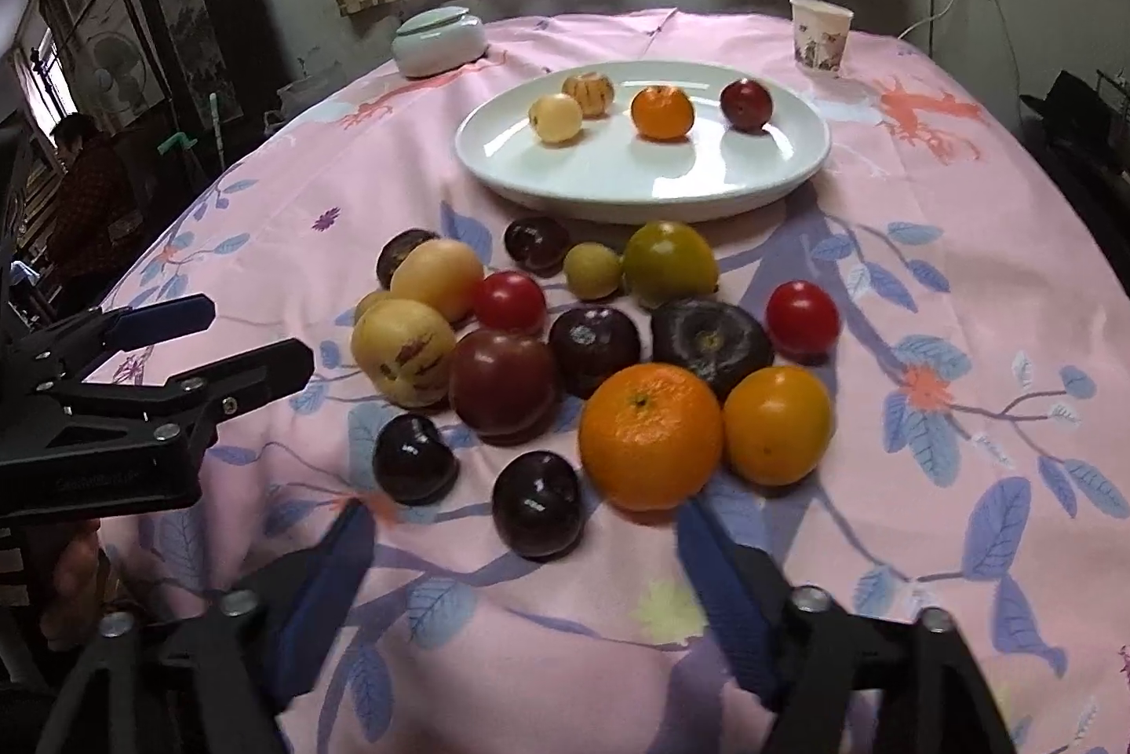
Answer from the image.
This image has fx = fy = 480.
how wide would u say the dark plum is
28 millimeters
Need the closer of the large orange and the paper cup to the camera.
The large orange
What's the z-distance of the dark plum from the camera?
137 millimeters
